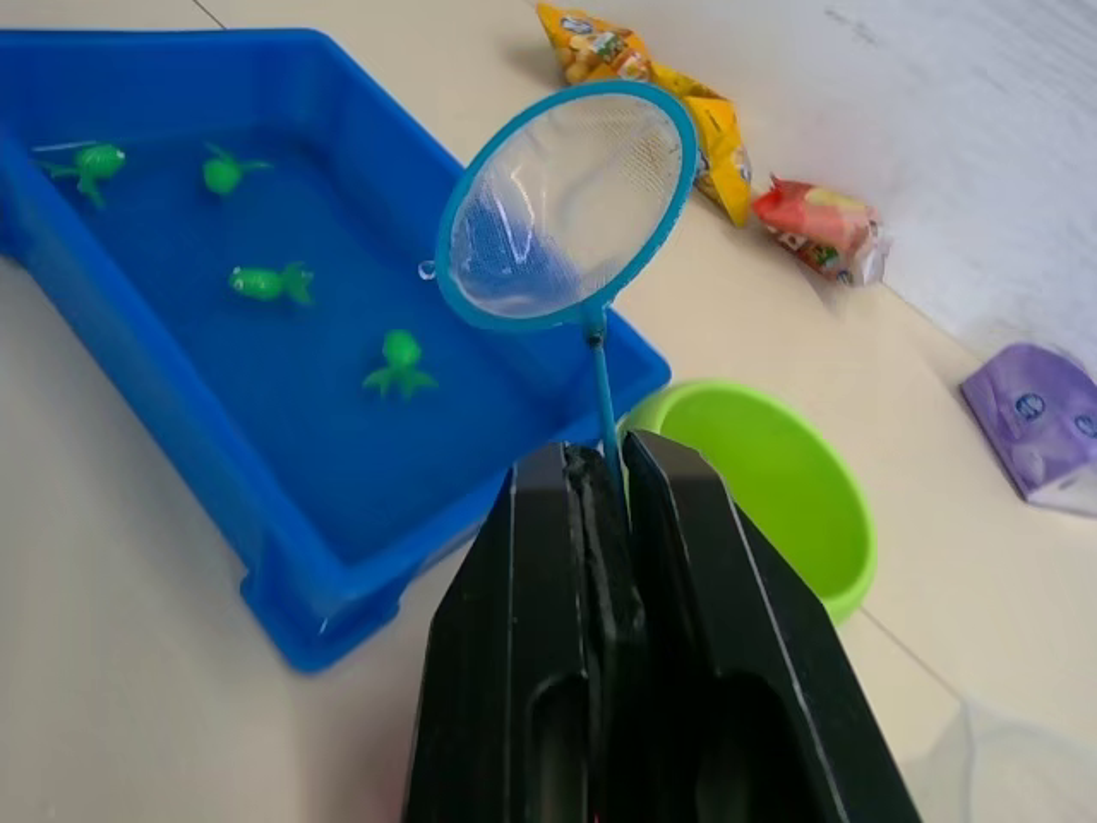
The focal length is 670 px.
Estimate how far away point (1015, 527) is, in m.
0.535
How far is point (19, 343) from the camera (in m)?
0.269
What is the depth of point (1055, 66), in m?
0.545
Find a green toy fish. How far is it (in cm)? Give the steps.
Location: (401, 350)
Opposite edges: (384, 358), (435, 383)
Span in the image = sqrt((435 - 384)^2 + (383 - 358)^2) = 57 px
Actual span: about 2.8 cm
Distance = focal length * actual span / span in the image = 670 * 2.8 / 57 = 32.9 cm
